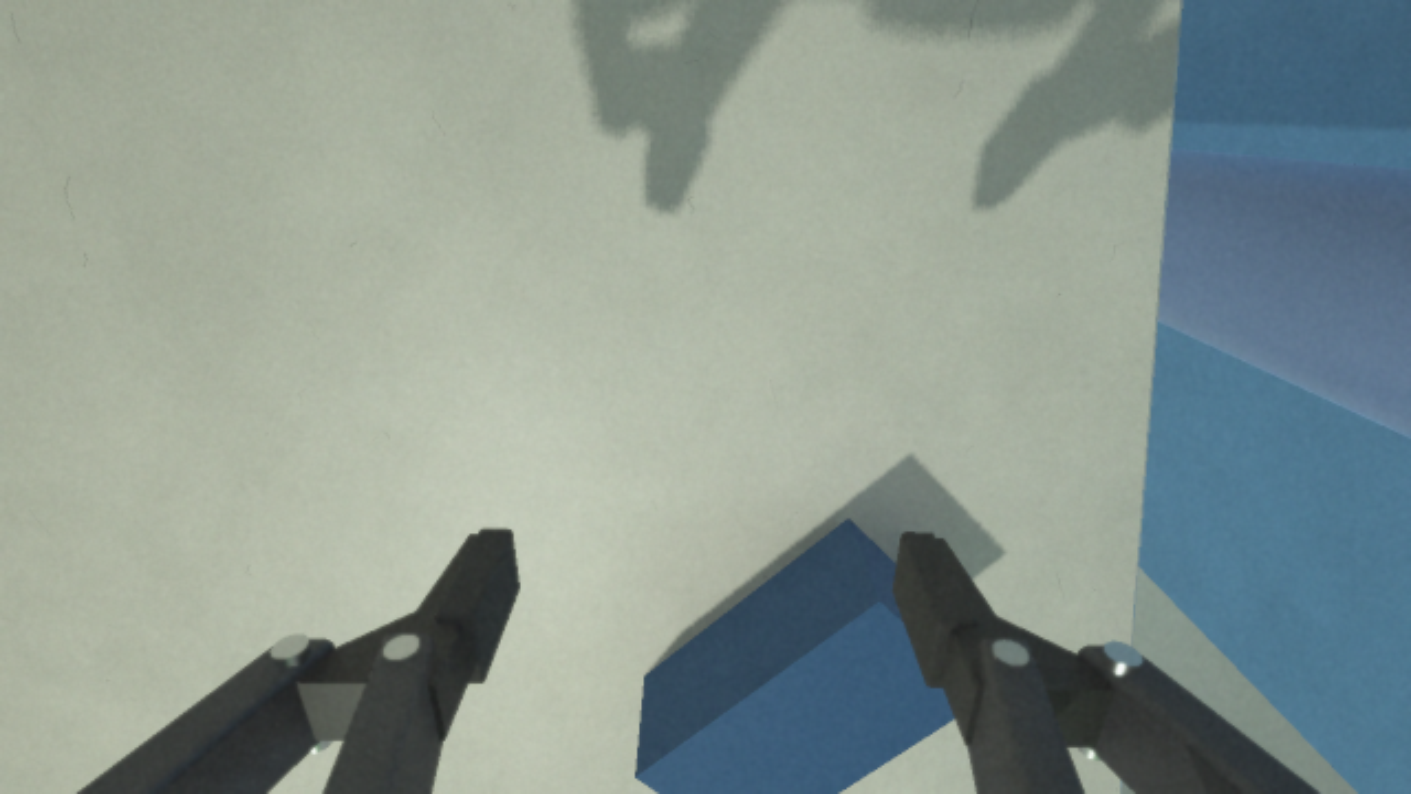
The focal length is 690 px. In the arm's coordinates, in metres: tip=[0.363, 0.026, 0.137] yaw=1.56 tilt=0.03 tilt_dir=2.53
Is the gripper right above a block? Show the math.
Block: at (792, 684)
Spot straight below the gripper: (702, 386)
Offset right in the picture ≈ 0.025 m
Offset up in the picture ≈ -0.075 m
Picture right, in the arm's axes = (cos(yaw), sin(yaw)) = (cos(1.56), sin(1.56)) = (0.011, 1.000)
Picture up, in the arm's axes = (-sin(yaw), cos(yaw)) = (-1.000, 0.011)
Move = offset right × picture right + offset up × picture up = 0.025 × (0.011, 1.000) + (-0.075) × (-1.000, 0.011) = (0.075, 0.024) m
Goal = tip + move = (0.363, 0.026) + (0.075, 0.024) = (0.438, 0.050) m
Length of the move = √(0.075² + 0.024²) = 0.079 m
Lined up (within 0.02 m)? 0.079 ≥ 0.02, so no
